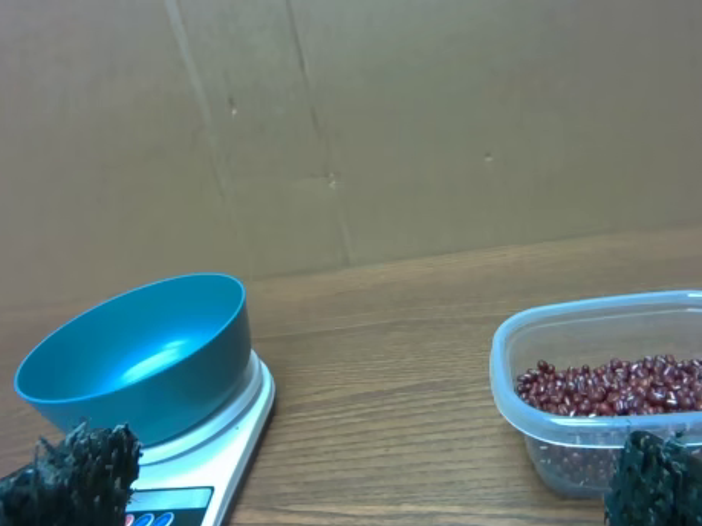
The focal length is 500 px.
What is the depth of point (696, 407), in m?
0.271
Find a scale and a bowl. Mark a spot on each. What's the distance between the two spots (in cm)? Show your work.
Scale: at (195, 465), depth ≈ 34.1 cm
Bowl: at (181, 335), depth ≈ 44.7 cm
Gap across the image ≈ 9.2 cm
Depth gap = 44.7 − 34.1 = 10.6 cm
Distance = √(gap across the image² + depth gap²) = √(9.2² + 10.6²) = 14.0 cm
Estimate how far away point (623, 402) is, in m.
0.284
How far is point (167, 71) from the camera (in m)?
0.583
